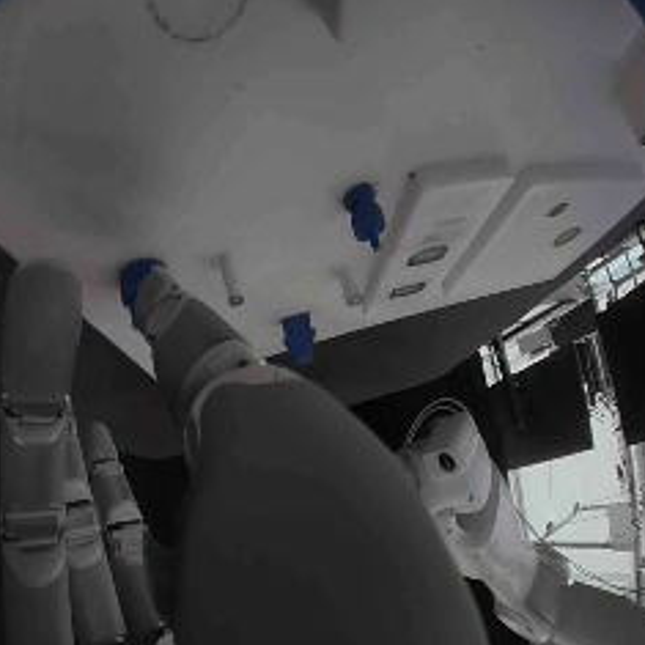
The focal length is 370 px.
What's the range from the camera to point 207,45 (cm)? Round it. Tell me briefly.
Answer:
The camera is separated from point 207,45 by 8 cm.
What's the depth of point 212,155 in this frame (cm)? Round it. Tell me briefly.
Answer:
The distance between the lens and point 212,155 is 11 cm.
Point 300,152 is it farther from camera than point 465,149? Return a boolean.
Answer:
false
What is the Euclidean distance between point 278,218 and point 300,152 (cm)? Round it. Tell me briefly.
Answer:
Taking depth into account, point 278,218 and point 300,152 are 3 cm apart.
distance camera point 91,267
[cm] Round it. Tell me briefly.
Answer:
From the lens, point 91,267 is about 13 cm away.
